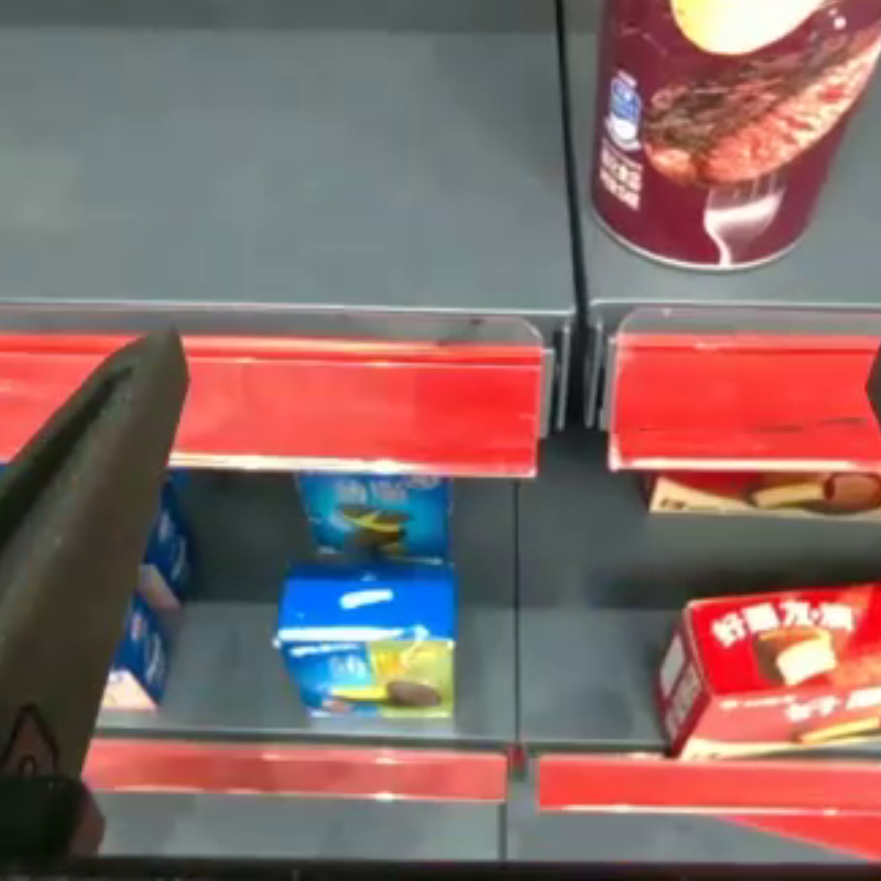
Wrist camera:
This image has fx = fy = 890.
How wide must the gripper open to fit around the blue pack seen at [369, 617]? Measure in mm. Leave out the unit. 94
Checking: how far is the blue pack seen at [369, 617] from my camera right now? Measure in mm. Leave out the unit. 473
